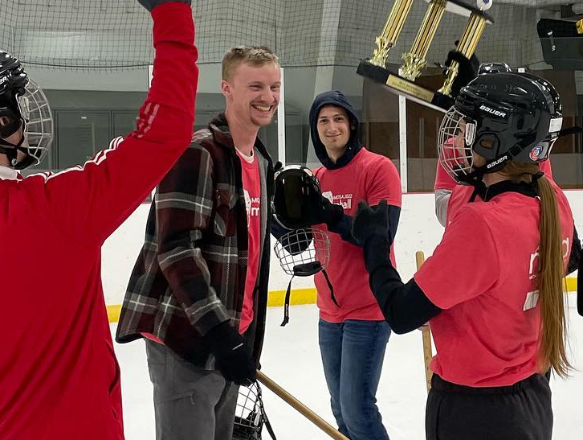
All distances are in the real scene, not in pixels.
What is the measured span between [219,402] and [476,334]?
30.9 inches

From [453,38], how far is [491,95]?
853 centimetres

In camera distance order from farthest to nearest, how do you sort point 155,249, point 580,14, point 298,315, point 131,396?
point 580,14, point 298,315, point 131,396, point 155,249

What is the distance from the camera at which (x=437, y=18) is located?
2.50m

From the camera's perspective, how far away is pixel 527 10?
11.9 m

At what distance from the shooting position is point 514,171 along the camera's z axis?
186 centimetres

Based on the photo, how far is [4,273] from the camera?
142cm

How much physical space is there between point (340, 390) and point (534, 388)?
4.36 ft

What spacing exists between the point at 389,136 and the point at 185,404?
20.8 feet

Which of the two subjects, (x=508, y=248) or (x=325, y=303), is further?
(x=325, y=303)

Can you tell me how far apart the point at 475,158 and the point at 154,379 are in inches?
36.7

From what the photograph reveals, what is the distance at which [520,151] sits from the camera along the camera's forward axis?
6.00ft

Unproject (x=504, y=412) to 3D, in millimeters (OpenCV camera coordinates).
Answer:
(394, 355, 1814)

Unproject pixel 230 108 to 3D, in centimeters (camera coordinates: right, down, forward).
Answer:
(-15, -28, 245)

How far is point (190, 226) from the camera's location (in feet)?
7.29

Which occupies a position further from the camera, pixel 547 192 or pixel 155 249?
pixel 155 249

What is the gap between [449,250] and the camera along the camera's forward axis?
1.75 m

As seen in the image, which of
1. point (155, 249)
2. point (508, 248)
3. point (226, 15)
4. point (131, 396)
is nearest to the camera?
point (508, 248)

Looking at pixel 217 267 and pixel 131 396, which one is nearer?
pixel 217 267

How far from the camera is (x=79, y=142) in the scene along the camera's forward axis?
7779mm

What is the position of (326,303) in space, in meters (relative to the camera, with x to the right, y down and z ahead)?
(0.11, 0.27, 3.19)

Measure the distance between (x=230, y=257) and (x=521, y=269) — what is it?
0.75 metres

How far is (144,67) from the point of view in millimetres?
7336
